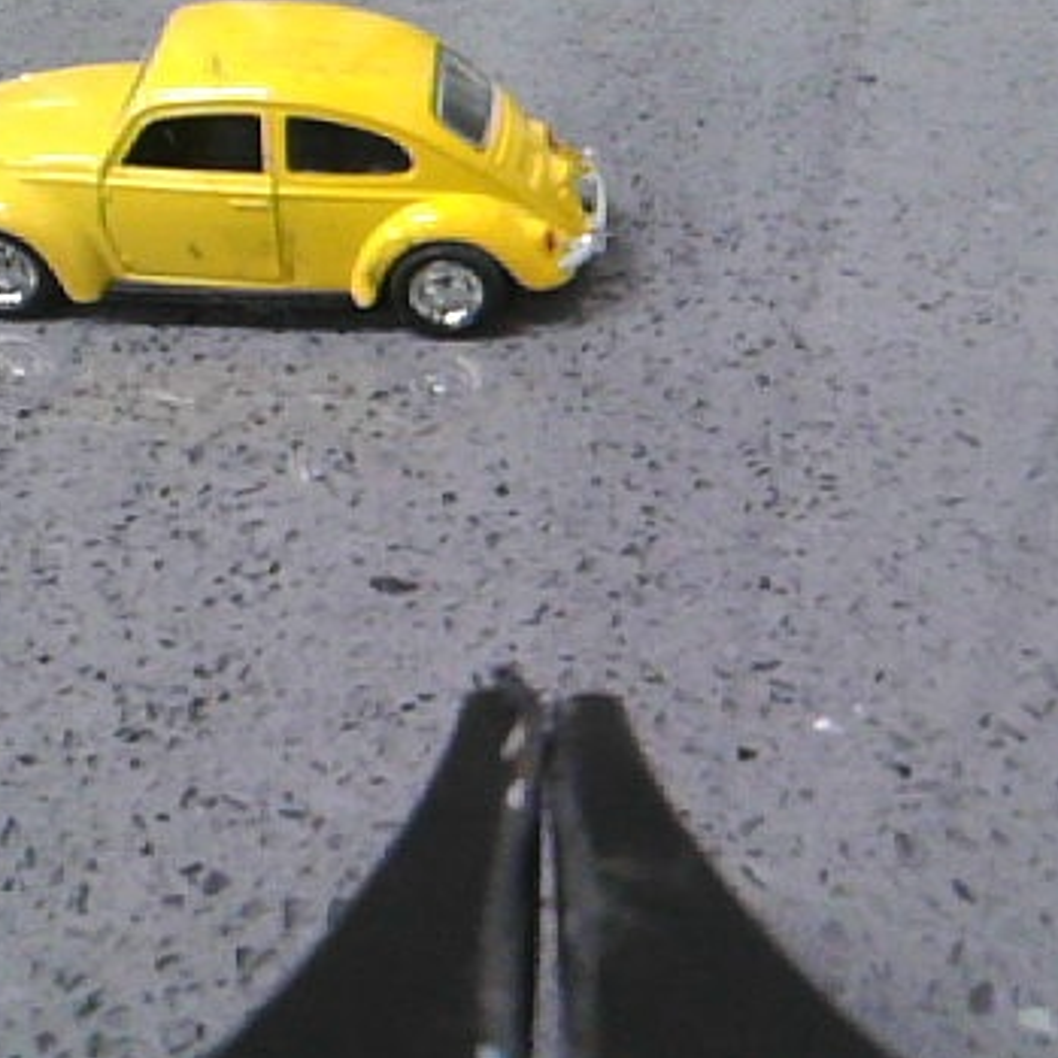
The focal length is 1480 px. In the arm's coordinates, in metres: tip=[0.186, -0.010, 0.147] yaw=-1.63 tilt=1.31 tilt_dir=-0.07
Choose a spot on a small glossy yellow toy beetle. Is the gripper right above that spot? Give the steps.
Small glossy yellow toy beetle: at (295, 147)
Spot straight below the gripper: (549, 1048)
Error right in the picture ≈ -0.034 m
Error up in the picture ≈ 0.124 m
Picture right, in the arm's axes = (cos(yaw), sin(yaw)) = (cos(-1.63), sin(-1.63)) = (-0.059, -0.998)
Picture up, in the arm's axes = (-sin(yaw), cos(yaw)) = (0.998, -0.059)
Move = error right * picture right + error up * picture up = -0.034 * (-0.059, -0.998) + 0.124 * (0.998, -0.059) = (0.126, 0.027) m
Goal = tip + move = (0.186, -0.010) + (0.126, 0.027) = (0.312, 0.017) m
Length of the move = sqrt(0.126^2 + 0.027^2) = 0.129 m
Lined up (within 0.02 m)? 0.129 >= 0.02, so no
